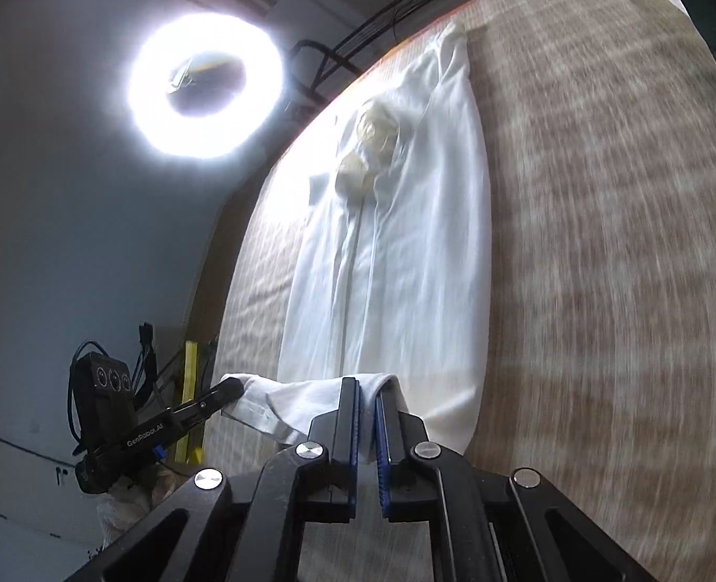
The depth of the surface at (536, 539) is 4 centimeters.
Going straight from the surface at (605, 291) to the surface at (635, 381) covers 4 centimeters.
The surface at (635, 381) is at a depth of 9 centimeters.
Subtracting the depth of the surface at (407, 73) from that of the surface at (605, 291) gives -19 centimeters.
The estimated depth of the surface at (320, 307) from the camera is 28 centimeters.
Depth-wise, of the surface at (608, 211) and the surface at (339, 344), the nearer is the surface at (608, 211).
